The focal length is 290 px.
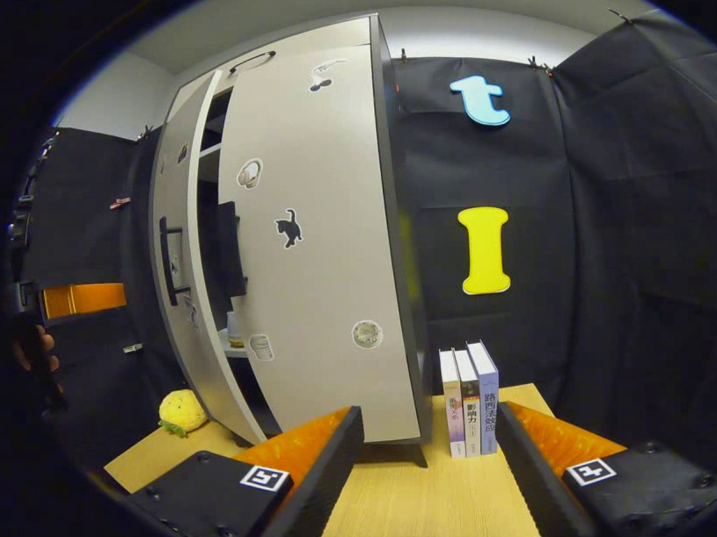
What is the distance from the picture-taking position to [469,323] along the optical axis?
0.809 meters

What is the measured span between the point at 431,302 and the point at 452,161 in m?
0.507

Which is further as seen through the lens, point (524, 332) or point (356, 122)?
point (524, 332)

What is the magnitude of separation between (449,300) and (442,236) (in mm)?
219

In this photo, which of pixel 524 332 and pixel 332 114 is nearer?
pixel 332 114

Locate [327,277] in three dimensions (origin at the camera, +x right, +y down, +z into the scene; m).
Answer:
(-0.043, 0.013, 0.388)

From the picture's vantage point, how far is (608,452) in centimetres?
4.9

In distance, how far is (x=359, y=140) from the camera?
36.3 cm

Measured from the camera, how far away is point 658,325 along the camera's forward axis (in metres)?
0.381

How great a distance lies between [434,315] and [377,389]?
46.6 cm

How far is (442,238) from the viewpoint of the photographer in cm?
80.2

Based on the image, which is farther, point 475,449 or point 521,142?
point 521,142

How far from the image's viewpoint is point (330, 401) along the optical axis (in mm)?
415

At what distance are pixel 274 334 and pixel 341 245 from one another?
0.615ft

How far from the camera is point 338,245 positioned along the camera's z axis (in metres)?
0.381

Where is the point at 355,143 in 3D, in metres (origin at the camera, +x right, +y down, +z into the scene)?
(-0.012, -0.200, 0.364)

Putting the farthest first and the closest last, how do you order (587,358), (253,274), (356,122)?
(587,358), (253,274), (356,122)

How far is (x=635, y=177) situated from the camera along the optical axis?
43.0 centimetres

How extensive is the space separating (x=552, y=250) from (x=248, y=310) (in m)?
0.891

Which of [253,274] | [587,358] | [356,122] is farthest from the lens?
[587,358]

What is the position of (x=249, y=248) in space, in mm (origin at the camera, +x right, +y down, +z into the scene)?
(-167, -35, 403)

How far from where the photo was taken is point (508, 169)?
0.762 metres

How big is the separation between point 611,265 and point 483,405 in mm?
624
